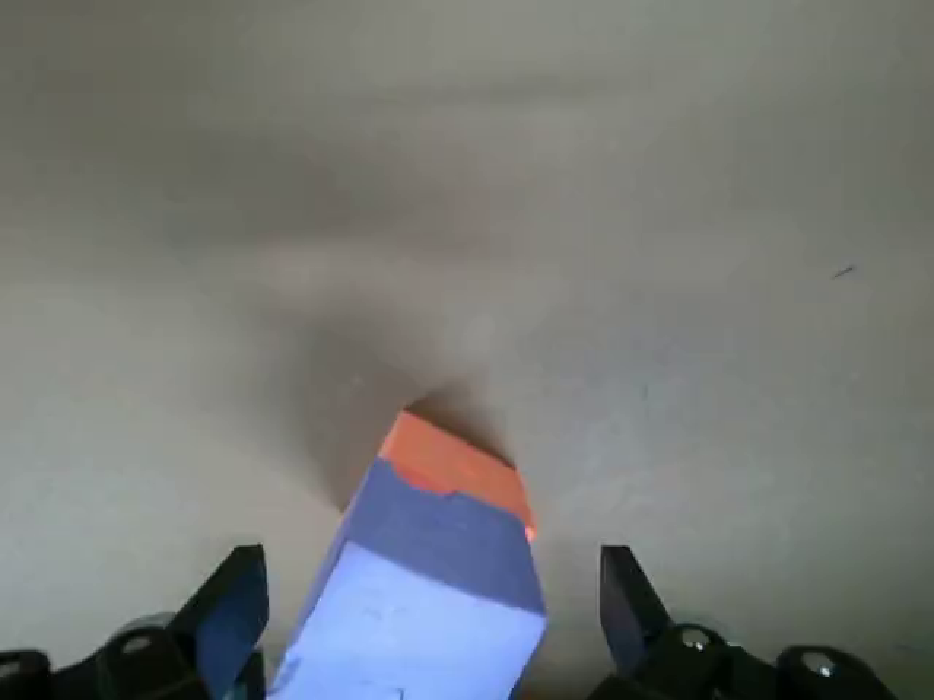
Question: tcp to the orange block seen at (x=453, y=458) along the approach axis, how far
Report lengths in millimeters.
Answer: roughly 76 millimeters

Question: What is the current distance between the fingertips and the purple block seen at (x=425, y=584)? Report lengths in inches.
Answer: roughly 0.7 inches

